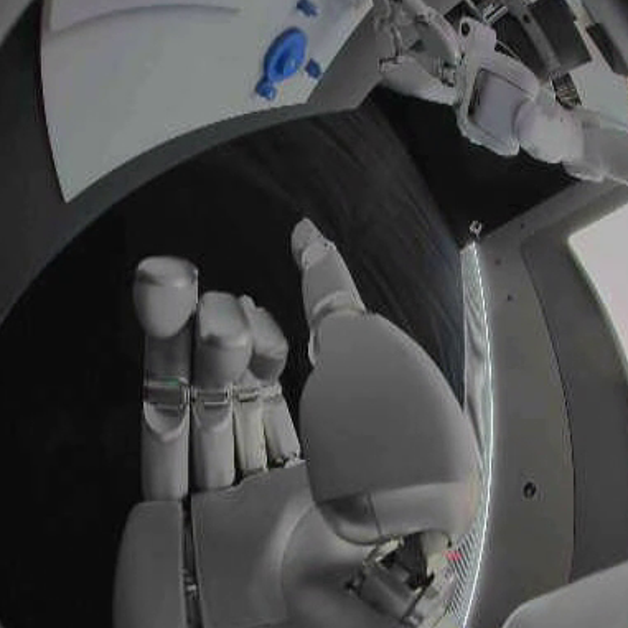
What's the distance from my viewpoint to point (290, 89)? ~11.0 inches.
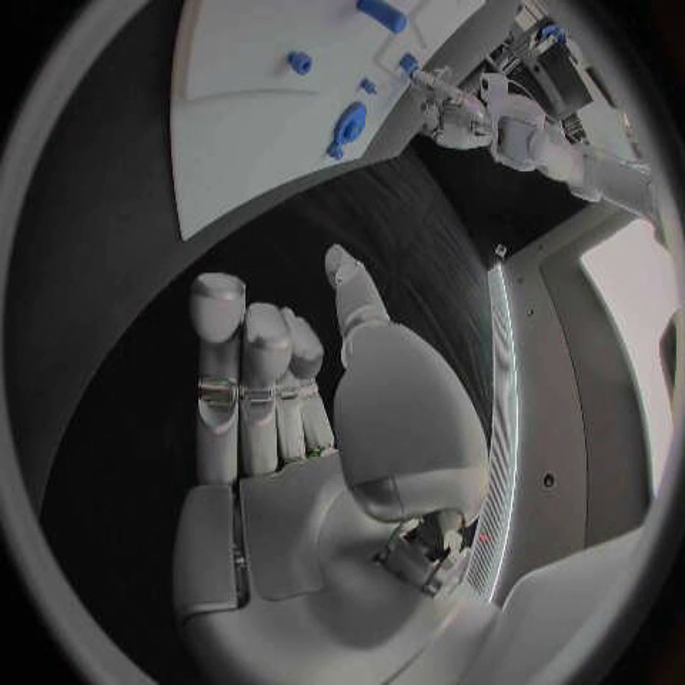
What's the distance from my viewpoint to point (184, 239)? ~5.5 inches.
